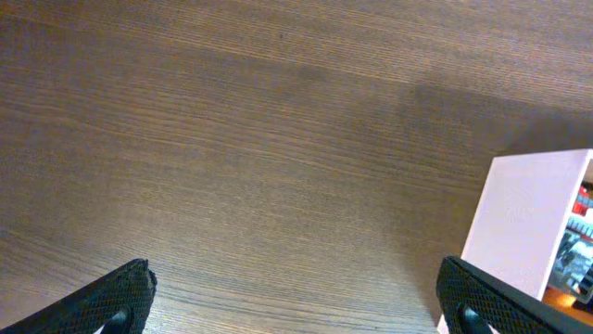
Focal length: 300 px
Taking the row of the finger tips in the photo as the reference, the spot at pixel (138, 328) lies below it.
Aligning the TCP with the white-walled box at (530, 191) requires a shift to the right.
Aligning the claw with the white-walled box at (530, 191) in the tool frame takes 0.192 m to the right and 0.053 m down.
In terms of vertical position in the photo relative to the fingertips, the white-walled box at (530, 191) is further up.
